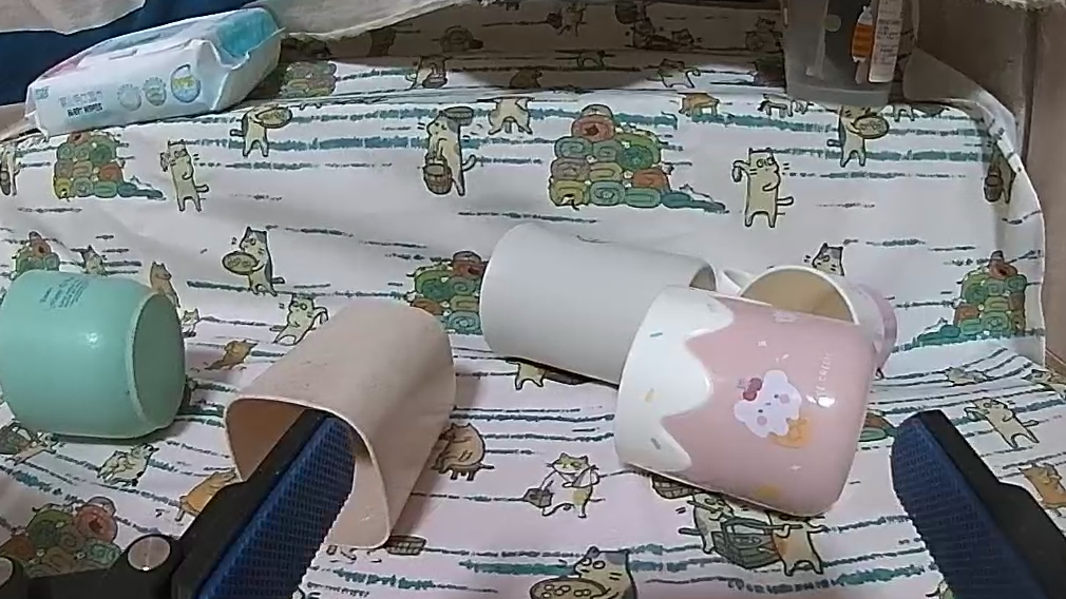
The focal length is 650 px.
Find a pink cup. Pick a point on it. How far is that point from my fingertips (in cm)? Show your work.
Where the fingertips would meet: pixel (629, 404), depth ≈ 12.9 cm
Pink cup: pixel (739, 398), depth ≈ 22.8 cm
Forward = object depth - fingertip depth = 22.8 - 12.9 = 9.9 cm
Right of the fingertips ≈ 4.1 cm
Down from the fingertips ≈ 2.6 cm
Straight-line distance = sqrt(forward^2 + right^2 + down^2) = sqrt(9.9^2 + 4.1^2 + 2.6^2) = 11.0 cm
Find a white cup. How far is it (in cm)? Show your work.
Location: (563, 303)
Opposite edges: (577, 374), (607, 243)
Size in the image = sqrt((607 - 577)^2 + (374 - 243)^2) = 134 px
Actual size ≈ 7.2 cm
Distance = focal length * actual size / size in the image = 650 * 7.2 / 134 = 34.9 cm
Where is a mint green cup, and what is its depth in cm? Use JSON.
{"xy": [88, 354], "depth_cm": 22.5}
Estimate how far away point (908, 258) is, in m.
0.429
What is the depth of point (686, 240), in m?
0.413
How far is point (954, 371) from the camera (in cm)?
39.0
